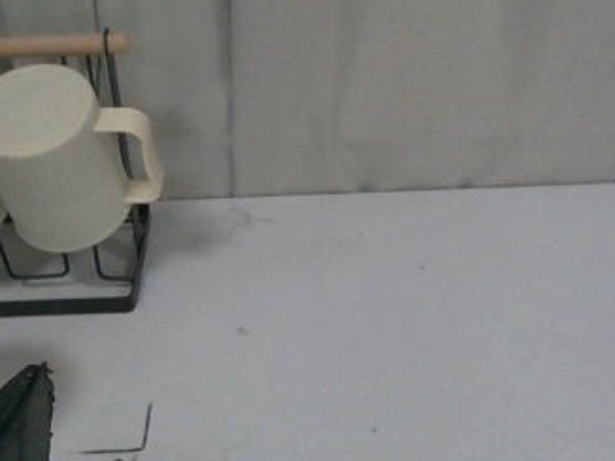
Q1. Is the cup near column 42, row 133 found on the right side of the jaws from the camera's view?
A1. no

Q2. Moving forward 0.2m along where it's aimed, does the hand stay short of the cup near column 42, row 133?
A2. yes

